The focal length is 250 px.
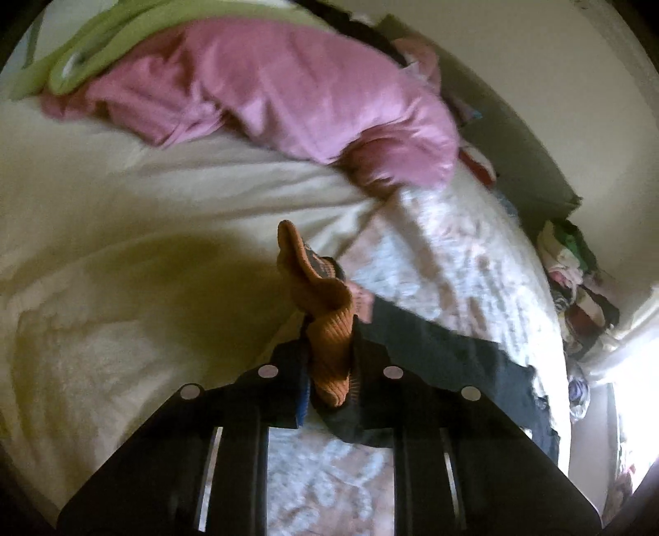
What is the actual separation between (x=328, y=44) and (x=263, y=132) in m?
0.152

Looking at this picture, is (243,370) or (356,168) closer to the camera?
(243,370)

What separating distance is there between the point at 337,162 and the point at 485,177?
4.670 feet

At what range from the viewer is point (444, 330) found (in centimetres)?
25.5

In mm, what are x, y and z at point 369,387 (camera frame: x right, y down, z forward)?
(13, 39, 72)

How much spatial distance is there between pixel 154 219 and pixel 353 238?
200mm

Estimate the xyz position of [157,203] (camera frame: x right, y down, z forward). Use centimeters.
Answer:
(-14.6, -5.1, 17.6)

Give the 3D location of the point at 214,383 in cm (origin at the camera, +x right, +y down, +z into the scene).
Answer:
(-7.0, 7.4, 13.1)

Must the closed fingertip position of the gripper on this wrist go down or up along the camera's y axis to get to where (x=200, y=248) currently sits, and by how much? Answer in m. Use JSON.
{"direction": "up", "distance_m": 0.046}

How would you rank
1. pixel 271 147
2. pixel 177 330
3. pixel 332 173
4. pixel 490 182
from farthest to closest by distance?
pixel 490 182, pixel 332 173, pixel 271 147, pixel 177 330

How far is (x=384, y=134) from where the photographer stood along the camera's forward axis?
0.359 meters

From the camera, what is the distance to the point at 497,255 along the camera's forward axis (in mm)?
640

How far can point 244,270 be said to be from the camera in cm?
18.7

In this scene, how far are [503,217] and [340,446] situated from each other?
1.410m

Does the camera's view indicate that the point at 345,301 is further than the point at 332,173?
No

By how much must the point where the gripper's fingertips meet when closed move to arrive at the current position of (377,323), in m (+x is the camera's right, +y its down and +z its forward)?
(0.043, 0.019, 0.086)

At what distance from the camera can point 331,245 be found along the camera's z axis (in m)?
0.252

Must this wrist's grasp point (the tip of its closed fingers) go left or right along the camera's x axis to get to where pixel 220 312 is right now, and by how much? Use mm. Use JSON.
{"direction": "left", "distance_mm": 73}

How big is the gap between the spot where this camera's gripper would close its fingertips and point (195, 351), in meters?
0.085

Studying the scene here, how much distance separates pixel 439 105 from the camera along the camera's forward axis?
0.439m

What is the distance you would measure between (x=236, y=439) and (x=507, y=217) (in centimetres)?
163.6

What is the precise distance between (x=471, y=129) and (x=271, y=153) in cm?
172.3

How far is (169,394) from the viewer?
0.110m

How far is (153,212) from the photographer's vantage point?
0.169 metres

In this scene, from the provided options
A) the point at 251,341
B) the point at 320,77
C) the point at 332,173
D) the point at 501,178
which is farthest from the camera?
the point at 501,178

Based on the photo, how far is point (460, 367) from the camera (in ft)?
0.762

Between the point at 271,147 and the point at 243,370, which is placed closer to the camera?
the point at 243,370
